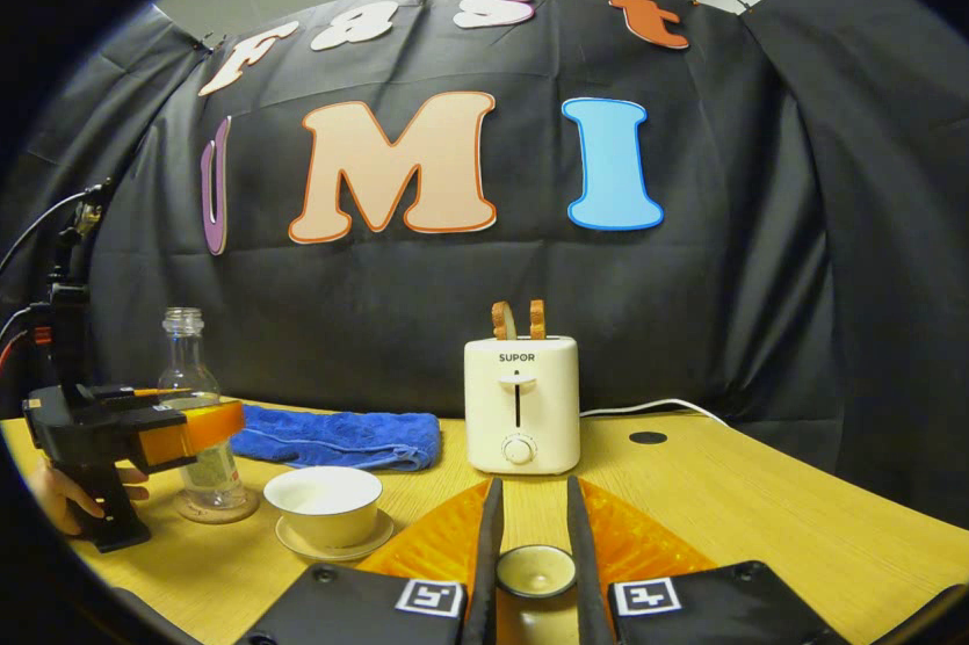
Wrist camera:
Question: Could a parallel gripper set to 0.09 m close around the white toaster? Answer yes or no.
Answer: No.

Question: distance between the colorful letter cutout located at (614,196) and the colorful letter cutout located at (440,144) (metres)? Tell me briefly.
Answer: Roughly 0.332 m.

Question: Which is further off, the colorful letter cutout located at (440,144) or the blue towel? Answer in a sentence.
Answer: The colorful letter cutout is further.

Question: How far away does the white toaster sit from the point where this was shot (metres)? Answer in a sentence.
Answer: I'd say 0.387 m.

